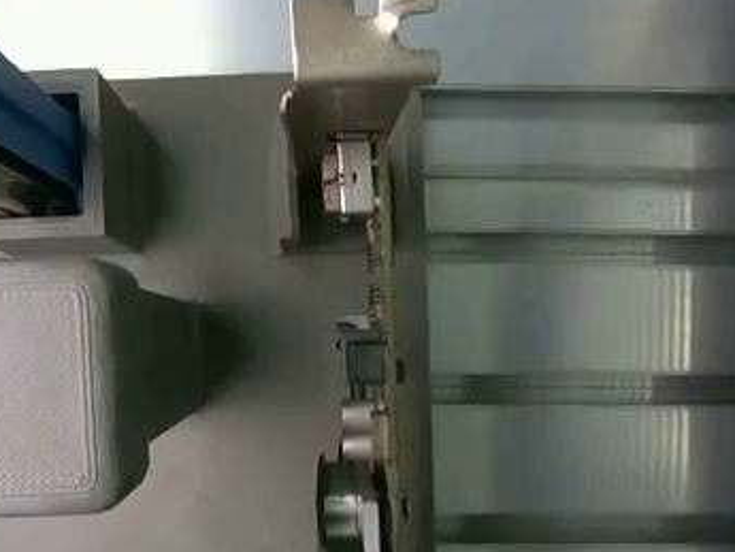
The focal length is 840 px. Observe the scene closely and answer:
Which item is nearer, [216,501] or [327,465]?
[327,465]

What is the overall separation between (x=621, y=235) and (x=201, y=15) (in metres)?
0.13

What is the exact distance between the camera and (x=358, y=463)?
16.1 centimetres

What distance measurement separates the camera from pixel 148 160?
228 millimetres

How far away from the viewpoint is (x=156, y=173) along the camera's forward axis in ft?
0.75

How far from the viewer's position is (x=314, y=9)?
0.371 ft

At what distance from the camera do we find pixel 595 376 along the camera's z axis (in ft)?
0.79

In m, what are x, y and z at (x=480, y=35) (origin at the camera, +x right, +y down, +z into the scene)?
(0.031, -0.066, 0.242)

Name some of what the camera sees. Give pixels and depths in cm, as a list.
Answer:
- gpu [354, 546]: 15.4 cm

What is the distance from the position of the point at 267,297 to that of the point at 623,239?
0.10m

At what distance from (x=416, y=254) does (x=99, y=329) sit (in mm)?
150

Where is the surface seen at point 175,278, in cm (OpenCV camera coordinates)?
(-5.3, 0.1, 22.9)

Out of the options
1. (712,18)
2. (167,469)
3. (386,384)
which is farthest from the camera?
(712,18)

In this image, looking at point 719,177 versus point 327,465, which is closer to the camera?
point 327,465

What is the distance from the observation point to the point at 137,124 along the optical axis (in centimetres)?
22.3

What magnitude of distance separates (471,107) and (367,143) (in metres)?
0.10

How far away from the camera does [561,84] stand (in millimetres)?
243

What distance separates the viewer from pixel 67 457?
8.8 cm
